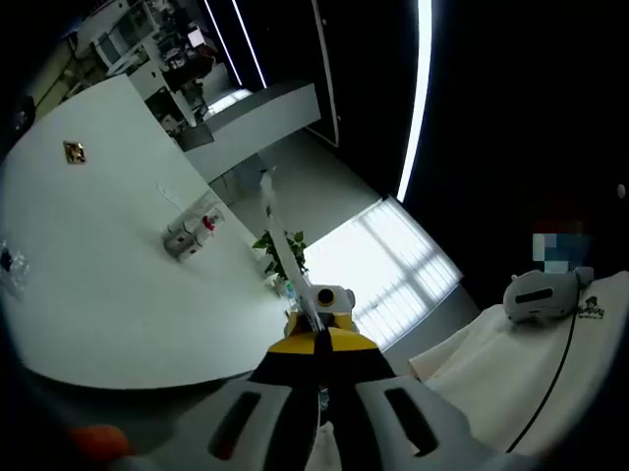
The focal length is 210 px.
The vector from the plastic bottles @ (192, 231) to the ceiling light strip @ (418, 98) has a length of 1.9 meters.
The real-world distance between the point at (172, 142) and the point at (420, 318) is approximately 3.0 meters.
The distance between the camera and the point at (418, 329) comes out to 2.2 meters.
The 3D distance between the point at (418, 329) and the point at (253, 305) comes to 2.2 meters.
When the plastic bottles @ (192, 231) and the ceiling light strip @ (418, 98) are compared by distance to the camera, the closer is the plastic bottles.
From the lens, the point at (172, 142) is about 0.9 meters away.
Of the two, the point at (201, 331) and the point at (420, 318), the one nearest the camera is the point at (201, 331).
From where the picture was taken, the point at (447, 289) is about 2.4 meters away.
